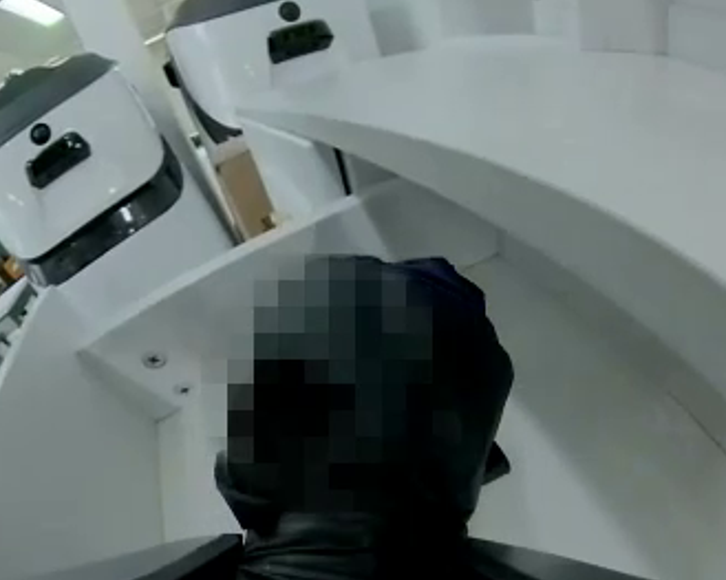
1. I need to know which of the umbrella @ (x=365, y=448) and pixel (x=596, y=462) is farther from the camera.
pixel (x=596, y=462)
2. I need to know which of pixel (x=332, y=364) and pixel (x=493, y=532) is farther from the camera.
pixel (x=493, y=532)
3. I need to know which of pixel (x=89, y=106) and pixel (x=369, y=173) is farther from the camera.
pixel (x=89, y=106)
4. I need to know which of pixel (x=171, y=444) and pixel (x=658, y=389) is farther from the camera.
pixel (x=171, y=444)
5. How distant is the umbrella @ (x=365, y=448) from pixel (x=658, y=389) (centimeters)? Digits only.
17.9
6. Length of the straight line joining pixel (x=596, y=462) and pixel (x=493, y=532) (centimeters)? Digits only.
6.5
